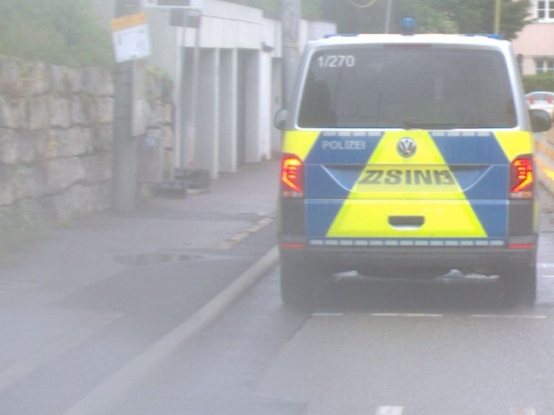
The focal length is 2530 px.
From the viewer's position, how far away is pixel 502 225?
63.7 ft

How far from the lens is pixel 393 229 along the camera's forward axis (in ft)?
55.7

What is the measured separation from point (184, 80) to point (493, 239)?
19.3m

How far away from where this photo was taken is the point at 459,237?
16.9m

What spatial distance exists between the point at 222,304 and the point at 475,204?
1846 mm

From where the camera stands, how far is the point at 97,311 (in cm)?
1589

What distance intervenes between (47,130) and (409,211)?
832 centimetres

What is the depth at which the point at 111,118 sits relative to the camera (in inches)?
1162

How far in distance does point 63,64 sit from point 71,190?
1.35 meters

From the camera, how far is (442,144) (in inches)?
658

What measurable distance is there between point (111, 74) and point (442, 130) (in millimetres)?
13471

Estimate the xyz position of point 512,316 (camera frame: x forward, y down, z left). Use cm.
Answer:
(1678, 72, -156)

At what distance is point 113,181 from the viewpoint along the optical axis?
28.4 metres

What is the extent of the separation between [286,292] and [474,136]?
2.63m

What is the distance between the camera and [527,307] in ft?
56.3

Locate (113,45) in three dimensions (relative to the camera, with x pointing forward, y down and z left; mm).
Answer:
(31134, -1980, 2010)

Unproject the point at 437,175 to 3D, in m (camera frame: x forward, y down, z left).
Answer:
(19.14, -0.24, -1.22)

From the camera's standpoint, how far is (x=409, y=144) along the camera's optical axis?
1682cm
